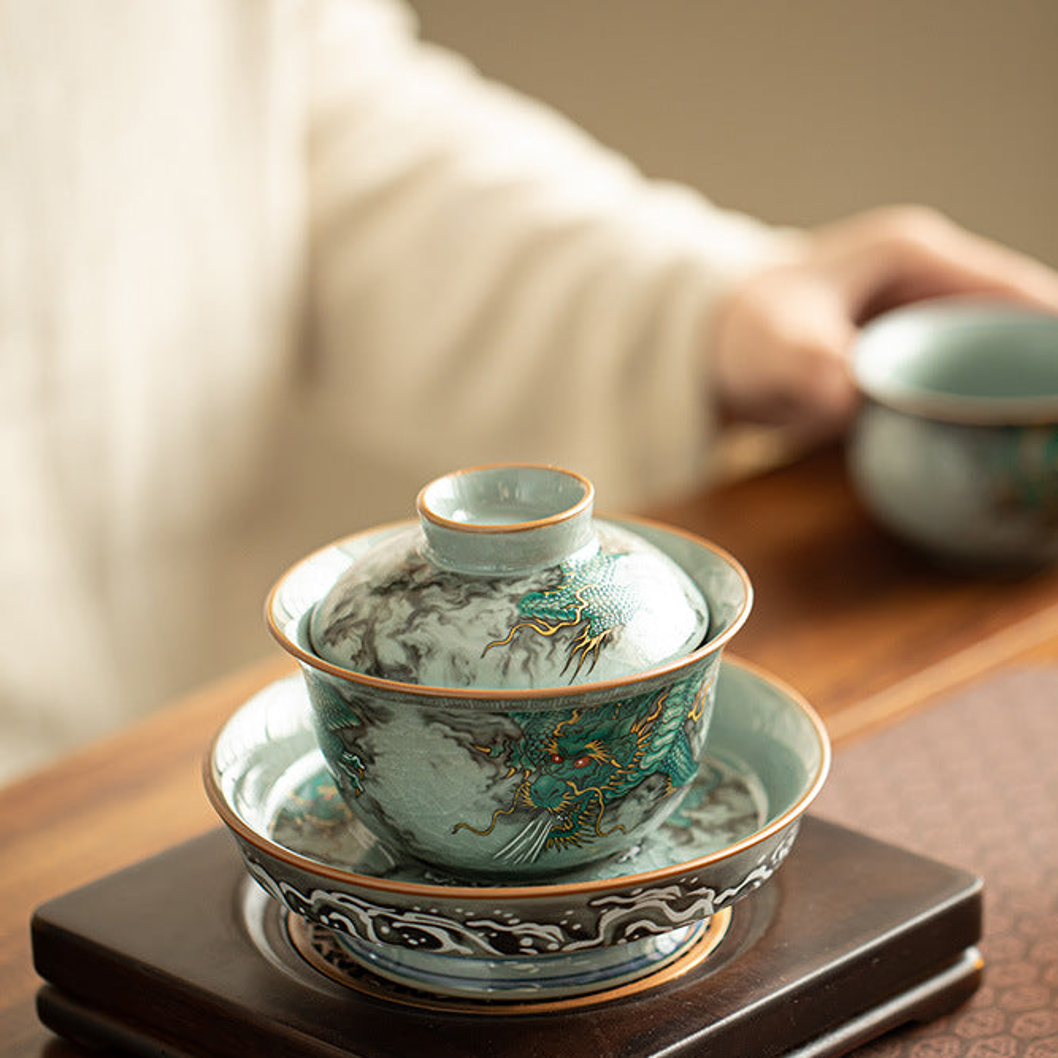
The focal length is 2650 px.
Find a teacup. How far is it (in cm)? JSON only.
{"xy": [511, 673], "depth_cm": 51.9}
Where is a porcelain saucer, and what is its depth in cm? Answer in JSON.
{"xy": [519, 916], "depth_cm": 52.4}
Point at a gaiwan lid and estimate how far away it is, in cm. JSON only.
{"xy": [508, 590], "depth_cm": 52.7}
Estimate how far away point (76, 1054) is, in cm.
58.2
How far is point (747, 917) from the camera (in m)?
0.579
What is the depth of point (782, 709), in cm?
60.5
